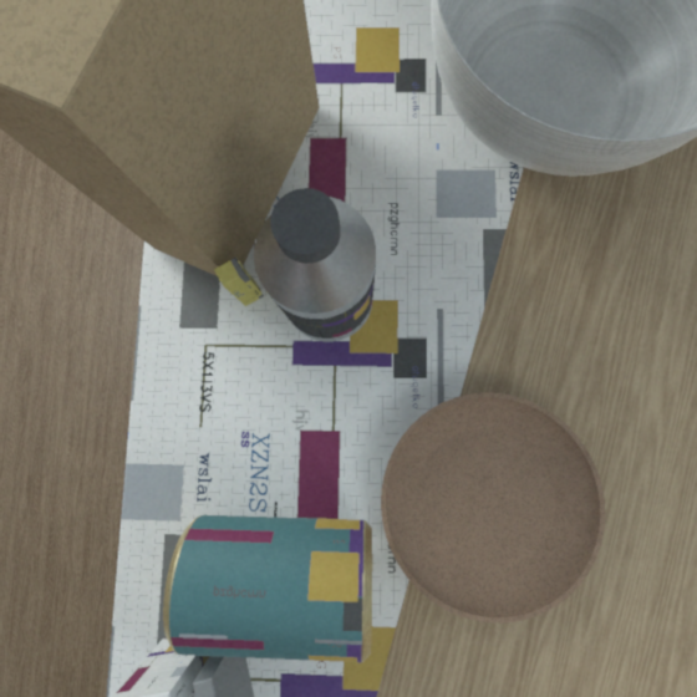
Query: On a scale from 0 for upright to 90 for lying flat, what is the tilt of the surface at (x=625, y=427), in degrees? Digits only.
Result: 90
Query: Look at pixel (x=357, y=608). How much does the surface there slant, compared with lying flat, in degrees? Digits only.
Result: 4
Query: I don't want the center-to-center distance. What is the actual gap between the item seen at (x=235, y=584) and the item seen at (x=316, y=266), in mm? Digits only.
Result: 114
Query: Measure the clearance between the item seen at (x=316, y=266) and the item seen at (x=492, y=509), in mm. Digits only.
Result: 73
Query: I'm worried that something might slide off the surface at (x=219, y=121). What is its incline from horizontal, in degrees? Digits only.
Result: 90
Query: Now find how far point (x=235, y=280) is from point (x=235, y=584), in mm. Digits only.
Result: 171
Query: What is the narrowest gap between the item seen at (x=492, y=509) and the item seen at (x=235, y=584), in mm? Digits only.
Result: 8
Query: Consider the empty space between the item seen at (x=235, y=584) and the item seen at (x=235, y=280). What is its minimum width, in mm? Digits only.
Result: 139
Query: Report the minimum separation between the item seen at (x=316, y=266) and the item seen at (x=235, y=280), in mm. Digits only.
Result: 15
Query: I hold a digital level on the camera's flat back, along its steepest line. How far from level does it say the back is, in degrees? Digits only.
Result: 8
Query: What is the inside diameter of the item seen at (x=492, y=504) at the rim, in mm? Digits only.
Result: 135
